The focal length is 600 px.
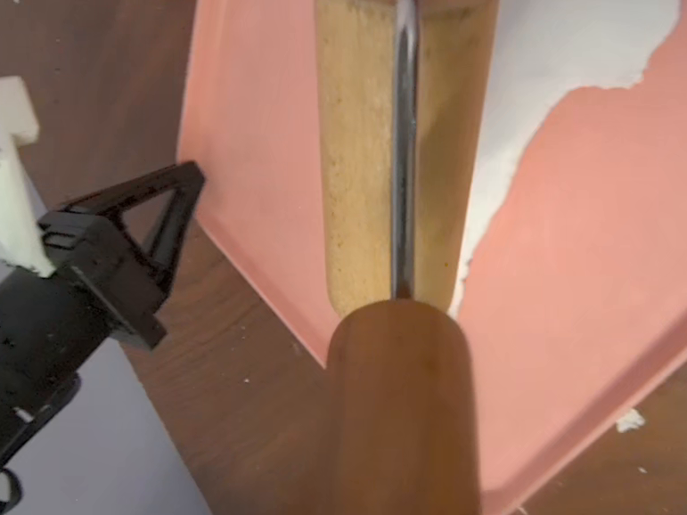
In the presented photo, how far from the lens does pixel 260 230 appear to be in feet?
1.191

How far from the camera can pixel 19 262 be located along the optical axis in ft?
0.968

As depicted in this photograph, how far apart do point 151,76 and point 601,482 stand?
0.337 metres

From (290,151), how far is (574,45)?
0.532 ft

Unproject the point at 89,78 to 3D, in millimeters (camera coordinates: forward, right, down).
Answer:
(448, -188, -125)

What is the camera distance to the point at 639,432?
242 mm

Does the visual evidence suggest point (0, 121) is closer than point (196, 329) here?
Yes

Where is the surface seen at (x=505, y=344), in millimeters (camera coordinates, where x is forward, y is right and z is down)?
(269, 74, 36)

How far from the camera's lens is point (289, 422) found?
0.430m

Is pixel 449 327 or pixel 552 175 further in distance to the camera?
pixel 552 175

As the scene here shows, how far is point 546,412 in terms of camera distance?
267 mm

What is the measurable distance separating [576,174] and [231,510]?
46.0 centimetres

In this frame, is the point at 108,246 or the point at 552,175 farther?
the point at 108,246

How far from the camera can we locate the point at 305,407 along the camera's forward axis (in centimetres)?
40.8

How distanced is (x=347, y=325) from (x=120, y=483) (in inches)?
24.87

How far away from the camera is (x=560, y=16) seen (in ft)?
0.665

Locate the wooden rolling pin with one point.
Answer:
(360, 124)

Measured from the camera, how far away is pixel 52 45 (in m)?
0.475
